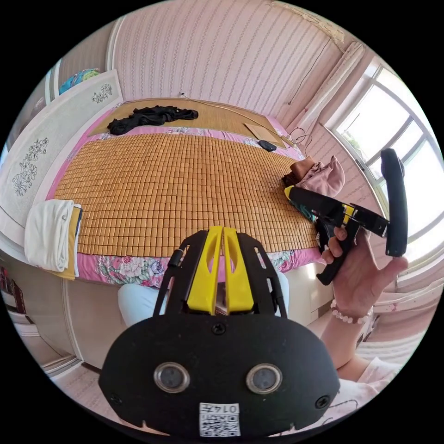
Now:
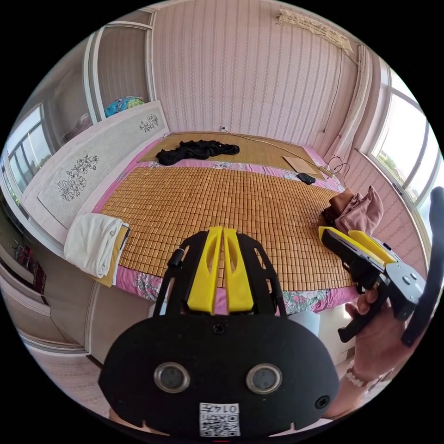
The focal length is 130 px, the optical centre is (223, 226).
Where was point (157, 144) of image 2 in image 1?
[110, 114]
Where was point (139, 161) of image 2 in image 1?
[90, 134]
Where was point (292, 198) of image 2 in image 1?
[253, 163]
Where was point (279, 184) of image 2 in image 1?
[239, 150]
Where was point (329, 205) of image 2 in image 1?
[289, 171]
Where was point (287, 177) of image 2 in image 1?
[247, 143]
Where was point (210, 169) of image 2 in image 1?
[166, 134]
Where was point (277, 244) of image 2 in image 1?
[238, 208]
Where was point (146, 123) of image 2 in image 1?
[100, 93]
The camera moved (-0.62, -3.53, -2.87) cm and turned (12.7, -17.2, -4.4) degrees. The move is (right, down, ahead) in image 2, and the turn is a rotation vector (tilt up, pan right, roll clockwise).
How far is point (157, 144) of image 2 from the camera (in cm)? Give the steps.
In image 1: (110, 114)
Lens distortion: too large to triangulate
Estimated depth ≈ 159.0 cm
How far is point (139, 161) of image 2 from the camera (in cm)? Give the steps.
In image 1: (90, 134)
Lens distortion: too large to triangulate
Estimated depth ≈ 130.4 cm
